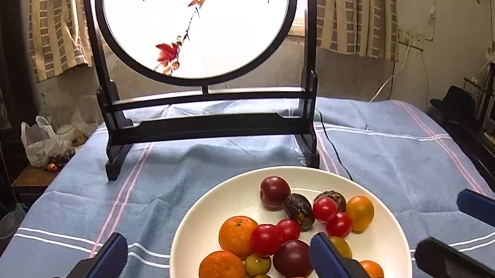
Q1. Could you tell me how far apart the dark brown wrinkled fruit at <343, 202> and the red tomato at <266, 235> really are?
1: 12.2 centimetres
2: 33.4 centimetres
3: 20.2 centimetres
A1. 1

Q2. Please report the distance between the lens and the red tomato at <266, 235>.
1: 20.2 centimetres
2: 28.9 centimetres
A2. 1

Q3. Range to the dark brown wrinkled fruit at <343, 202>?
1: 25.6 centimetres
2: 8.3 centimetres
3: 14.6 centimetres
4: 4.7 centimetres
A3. 1

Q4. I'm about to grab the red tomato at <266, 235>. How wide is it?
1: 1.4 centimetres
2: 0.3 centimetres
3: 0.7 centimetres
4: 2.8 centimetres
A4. 4

